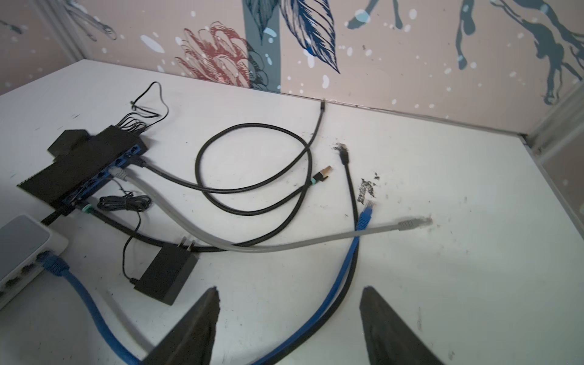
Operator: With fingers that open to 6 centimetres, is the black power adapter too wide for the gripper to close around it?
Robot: No
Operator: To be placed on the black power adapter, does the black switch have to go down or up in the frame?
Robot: down
